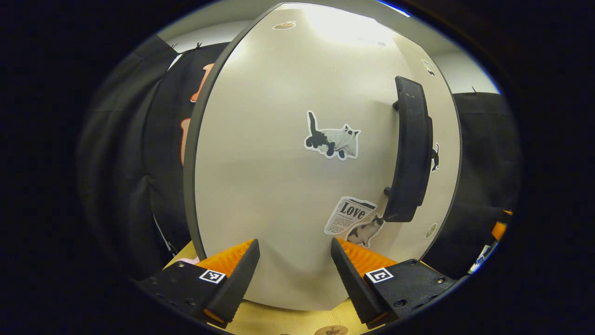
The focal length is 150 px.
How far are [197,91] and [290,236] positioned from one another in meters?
0.826

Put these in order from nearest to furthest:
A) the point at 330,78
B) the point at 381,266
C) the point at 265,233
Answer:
the point at 381,266, the point at 330,78, the point at 265,233

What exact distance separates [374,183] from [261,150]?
114 mm

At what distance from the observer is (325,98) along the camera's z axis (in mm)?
126

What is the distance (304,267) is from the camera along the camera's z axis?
148 mm

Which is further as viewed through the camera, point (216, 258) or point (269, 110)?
point (269, 110)

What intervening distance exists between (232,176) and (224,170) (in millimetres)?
11

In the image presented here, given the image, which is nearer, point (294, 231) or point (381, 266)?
point (381, 266)

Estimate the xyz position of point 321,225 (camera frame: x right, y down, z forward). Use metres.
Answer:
(0.025, 0.064, 0.140)

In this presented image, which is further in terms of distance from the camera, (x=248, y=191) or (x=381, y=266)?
(x=248, y=191)

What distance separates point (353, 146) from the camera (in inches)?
5.08

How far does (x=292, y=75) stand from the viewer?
0.409 feet

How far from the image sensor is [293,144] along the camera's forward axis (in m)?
0.133

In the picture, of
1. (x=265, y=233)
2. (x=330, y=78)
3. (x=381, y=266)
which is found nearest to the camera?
(x=381, y=266)

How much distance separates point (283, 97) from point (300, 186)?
0.099 metres

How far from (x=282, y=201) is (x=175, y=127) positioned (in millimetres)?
768

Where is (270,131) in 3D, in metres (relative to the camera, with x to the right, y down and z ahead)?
(-0.024, -0.040, 0.132)

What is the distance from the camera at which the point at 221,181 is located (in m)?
0.138

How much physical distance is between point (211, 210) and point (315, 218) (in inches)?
4.54

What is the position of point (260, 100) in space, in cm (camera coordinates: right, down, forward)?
(-3.6, -7.8, 12.9)

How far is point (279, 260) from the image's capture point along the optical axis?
0.486 feet

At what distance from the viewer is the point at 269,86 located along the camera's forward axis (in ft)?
0.416

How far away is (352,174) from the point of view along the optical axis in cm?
13.2
